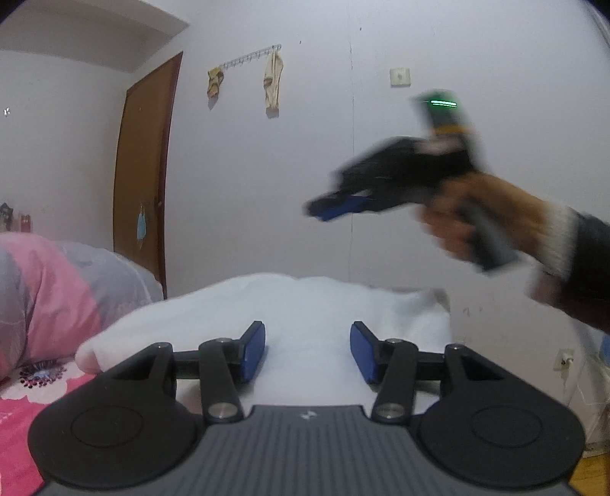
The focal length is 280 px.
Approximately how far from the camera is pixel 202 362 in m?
0.083

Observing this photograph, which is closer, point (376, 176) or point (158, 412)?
point (158, 412)

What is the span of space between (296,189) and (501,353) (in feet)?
3.707

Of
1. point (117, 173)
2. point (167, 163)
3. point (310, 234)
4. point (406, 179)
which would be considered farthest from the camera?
point (117, 173)

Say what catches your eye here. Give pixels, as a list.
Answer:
- pink floral bedsheet (23, 401)
- white garment (290, 305)

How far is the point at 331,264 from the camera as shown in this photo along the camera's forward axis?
3.887ft

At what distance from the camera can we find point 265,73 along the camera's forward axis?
123.4cm

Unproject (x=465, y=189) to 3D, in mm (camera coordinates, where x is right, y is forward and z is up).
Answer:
(153, 237, 69)

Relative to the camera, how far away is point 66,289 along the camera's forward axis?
46.3 centimetres

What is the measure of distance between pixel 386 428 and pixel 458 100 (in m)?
1.201

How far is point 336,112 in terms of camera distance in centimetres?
109.7

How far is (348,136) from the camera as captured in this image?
1085mm

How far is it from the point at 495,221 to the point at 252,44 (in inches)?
64.92

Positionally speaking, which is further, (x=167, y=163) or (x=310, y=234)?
(x=167, y=163)

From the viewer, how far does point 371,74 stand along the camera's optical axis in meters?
1.005

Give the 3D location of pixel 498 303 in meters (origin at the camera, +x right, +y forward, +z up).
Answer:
(0.741, 0.911, -0.169)

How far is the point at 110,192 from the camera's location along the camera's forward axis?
2.034 metres

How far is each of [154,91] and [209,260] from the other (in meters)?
1.444
